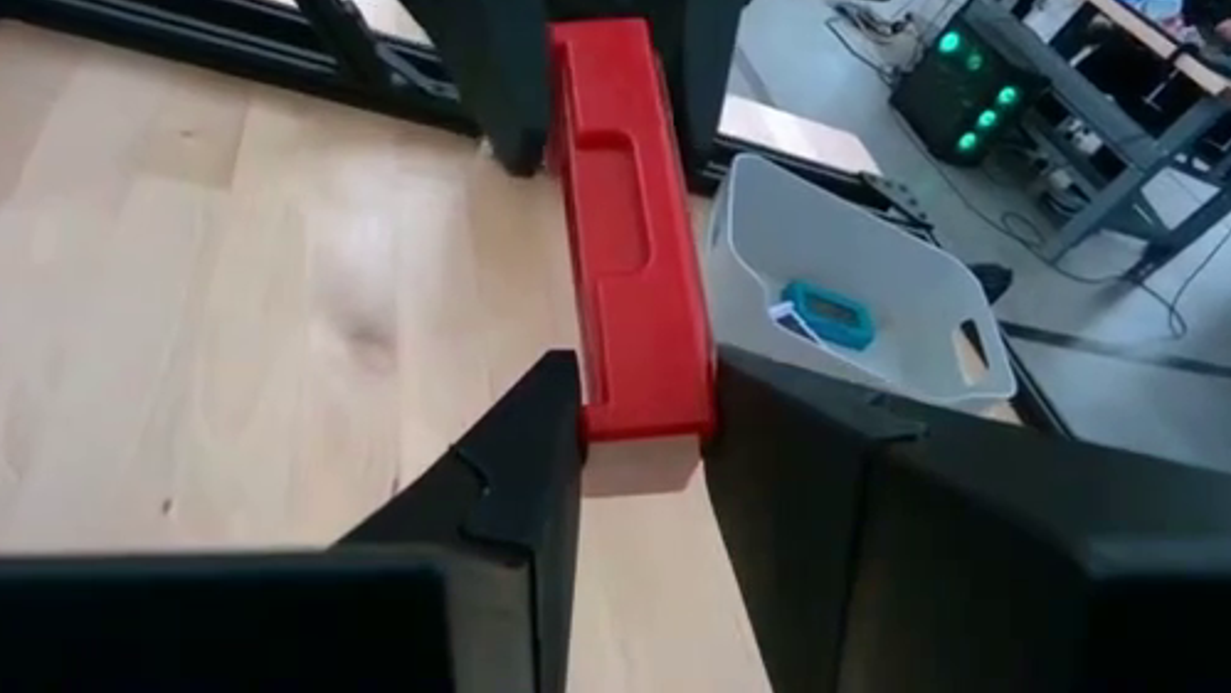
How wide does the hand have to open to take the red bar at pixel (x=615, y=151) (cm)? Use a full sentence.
From the image, the width of the red bar at pixel (x=615, y=151) is estimated at 1.5 cm.
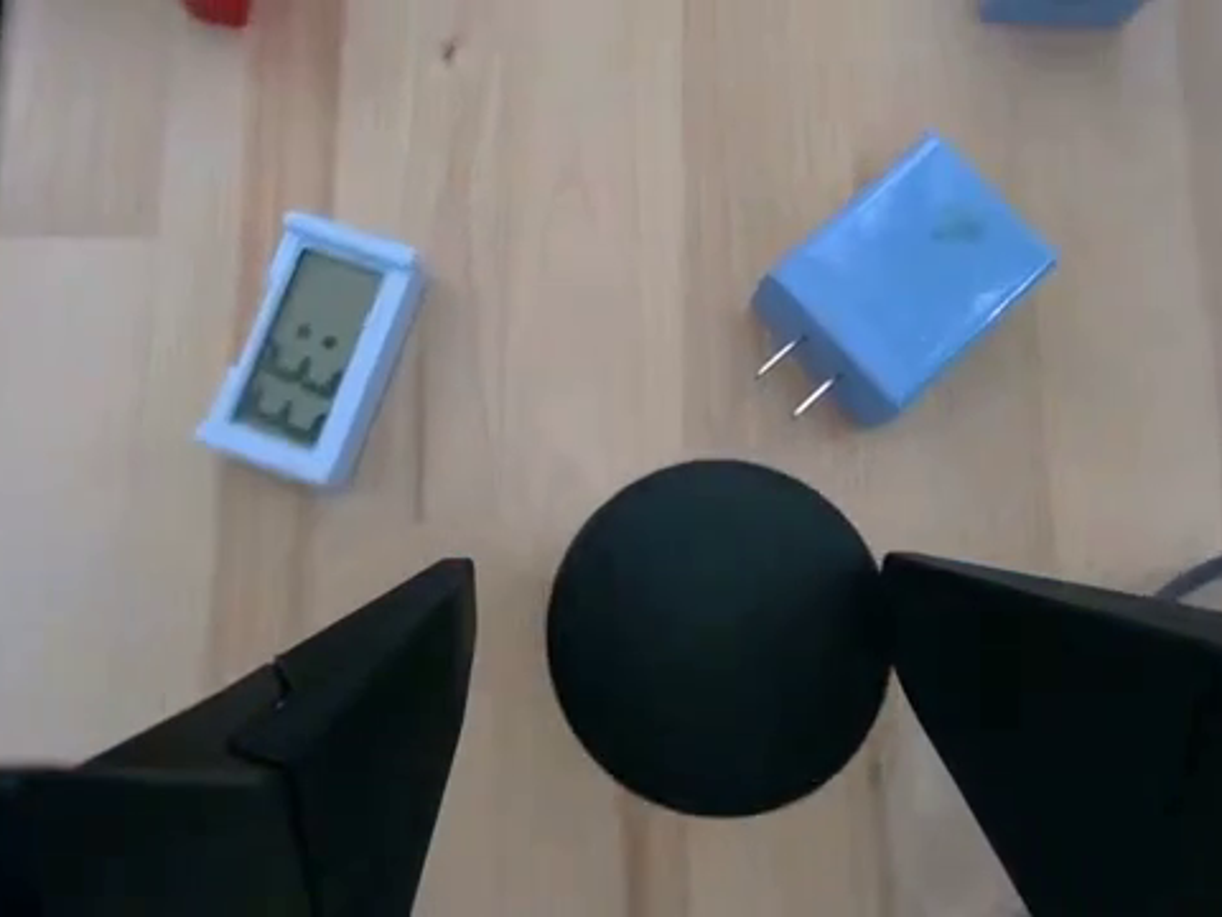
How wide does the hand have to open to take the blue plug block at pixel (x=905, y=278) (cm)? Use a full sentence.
From the image, the width of the blue plug block at pixel (x=905, y=278) is estimated at 4.2 cm.
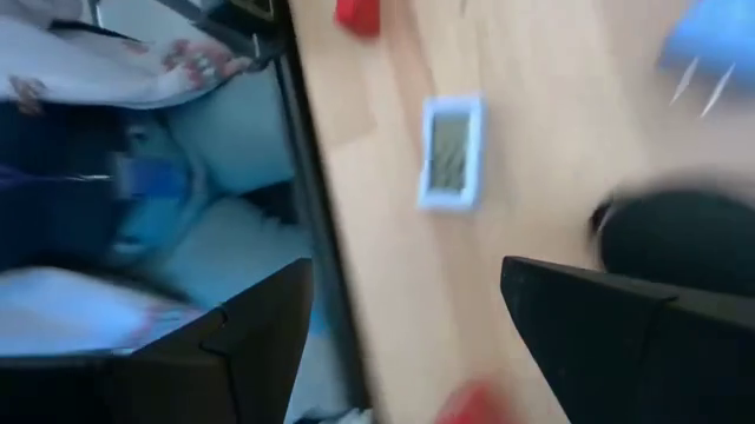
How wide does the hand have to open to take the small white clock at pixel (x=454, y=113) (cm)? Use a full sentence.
From the image, the width of the small white clock at pixel (x=454, y=113) is estimated at 3.4 cm.
